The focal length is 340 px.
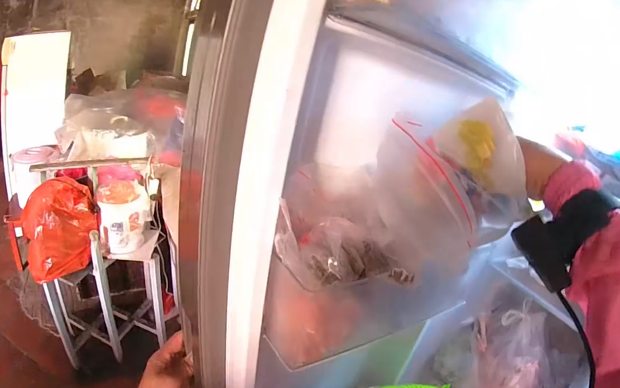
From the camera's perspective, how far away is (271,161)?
0.218 metres

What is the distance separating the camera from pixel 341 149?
327mm

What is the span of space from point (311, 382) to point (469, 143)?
401mm

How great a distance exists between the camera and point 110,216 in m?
1.303

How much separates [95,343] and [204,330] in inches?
107.62

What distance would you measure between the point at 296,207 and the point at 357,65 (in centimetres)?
13.2

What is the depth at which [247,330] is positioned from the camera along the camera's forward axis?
270 millimetres

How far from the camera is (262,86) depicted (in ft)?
0.708

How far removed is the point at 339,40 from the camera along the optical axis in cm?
25.2

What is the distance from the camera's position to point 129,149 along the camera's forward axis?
1688 mm

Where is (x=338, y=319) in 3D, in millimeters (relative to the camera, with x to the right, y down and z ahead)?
(21, 99, 256)

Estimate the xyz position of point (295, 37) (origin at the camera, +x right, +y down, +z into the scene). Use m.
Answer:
(-0.010, -0.094, 0.190)

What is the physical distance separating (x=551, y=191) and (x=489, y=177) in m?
0.059

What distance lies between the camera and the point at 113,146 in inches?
66.99

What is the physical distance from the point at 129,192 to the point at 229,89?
1340 mm

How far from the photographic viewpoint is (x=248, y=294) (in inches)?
10.15

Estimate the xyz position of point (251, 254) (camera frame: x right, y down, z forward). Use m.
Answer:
(-0.043, 0.044, 0.246)
